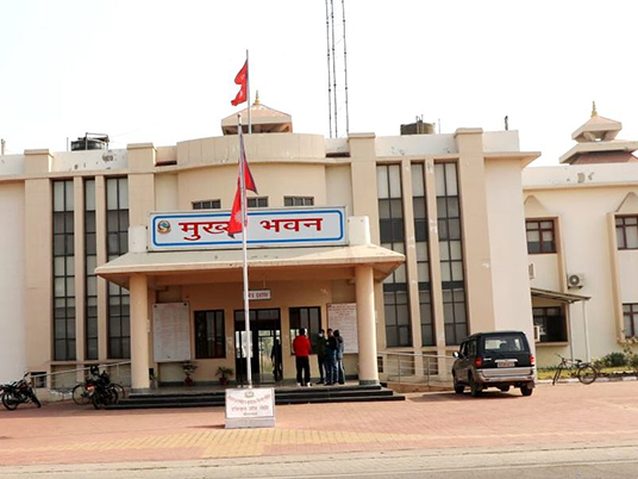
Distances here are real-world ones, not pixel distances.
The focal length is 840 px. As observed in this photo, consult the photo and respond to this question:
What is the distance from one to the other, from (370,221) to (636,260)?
12880 mm

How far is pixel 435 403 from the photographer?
22.2m

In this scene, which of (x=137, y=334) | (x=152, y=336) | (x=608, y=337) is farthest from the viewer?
(x=608, y=337)

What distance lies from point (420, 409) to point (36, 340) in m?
15.5

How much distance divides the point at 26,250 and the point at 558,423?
20700mm

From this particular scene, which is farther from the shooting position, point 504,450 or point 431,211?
point 431,211

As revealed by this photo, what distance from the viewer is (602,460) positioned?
1154 centimetres

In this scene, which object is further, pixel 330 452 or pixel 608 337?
pixel 608 337

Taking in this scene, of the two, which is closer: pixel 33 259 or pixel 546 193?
pixel 33 259

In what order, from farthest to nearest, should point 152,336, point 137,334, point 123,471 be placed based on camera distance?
point 152,336 → point 137,334 → point 123,471

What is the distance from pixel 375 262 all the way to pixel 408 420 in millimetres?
6420

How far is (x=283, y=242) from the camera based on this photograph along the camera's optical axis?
2437 centimetres

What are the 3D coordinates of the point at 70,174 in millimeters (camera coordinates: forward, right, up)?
(30417, -9137, 2395)

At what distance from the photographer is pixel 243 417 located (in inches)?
673

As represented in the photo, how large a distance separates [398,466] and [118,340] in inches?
786

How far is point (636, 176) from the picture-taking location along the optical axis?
119 ft

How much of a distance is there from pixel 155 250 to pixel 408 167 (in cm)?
1069

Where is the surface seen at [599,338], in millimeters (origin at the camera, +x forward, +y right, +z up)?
(35405, 11503, -4105)

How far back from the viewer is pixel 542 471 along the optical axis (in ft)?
34.8

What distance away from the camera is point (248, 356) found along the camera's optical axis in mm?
19064

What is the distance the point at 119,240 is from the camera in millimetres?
30339

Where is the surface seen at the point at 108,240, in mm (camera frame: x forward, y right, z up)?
(30311, -7696, -19)

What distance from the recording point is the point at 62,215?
3062cm
